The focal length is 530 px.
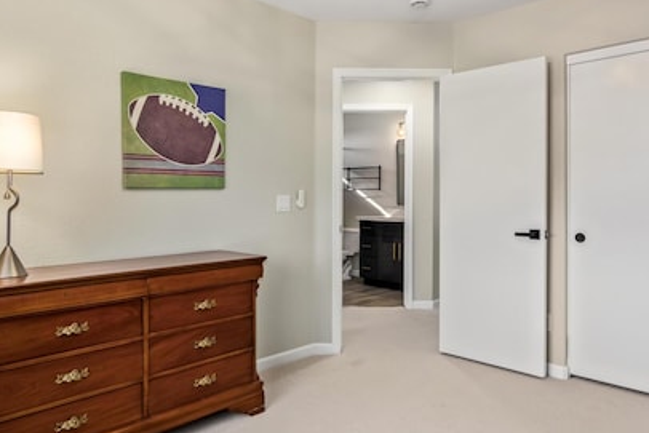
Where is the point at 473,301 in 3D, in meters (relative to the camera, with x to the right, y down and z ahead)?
(1.04, 0.58, 3.68)

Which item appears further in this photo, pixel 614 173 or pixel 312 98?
pixel 312 98

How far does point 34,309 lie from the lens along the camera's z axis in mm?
2062

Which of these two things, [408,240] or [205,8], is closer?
[205,8]

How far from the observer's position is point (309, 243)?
383 cm

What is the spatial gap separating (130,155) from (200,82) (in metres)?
0.64

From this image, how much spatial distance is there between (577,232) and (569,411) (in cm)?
107

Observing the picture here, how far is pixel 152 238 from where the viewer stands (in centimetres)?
297

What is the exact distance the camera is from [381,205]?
7.16 meters

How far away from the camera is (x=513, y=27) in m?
3.50

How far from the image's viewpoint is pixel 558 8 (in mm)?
3281

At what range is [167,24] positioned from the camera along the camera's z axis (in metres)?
2.99

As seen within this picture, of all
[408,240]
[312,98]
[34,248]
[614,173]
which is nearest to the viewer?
[34,248]

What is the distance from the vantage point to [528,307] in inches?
134

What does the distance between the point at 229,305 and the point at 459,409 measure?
1341 mm

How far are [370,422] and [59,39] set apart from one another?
2.41 meters

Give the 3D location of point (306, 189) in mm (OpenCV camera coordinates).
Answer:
(-125, -196, 3801)

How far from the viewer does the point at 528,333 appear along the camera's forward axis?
3.39 meters

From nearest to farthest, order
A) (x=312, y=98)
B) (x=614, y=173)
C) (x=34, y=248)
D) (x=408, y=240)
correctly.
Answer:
(x=34, y=248), (x=614, y=173), (x=312, y=98), (x=408, y=240)

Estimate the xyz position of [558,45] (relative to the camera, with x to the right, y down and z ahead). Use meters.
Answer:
(1.49, -1.09, 3.30)

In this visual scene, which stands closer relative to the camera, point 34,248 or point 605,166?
point 34,248

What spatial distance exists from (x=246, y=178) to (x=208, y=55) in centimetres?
79

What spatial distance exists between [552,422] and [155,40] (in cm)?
290
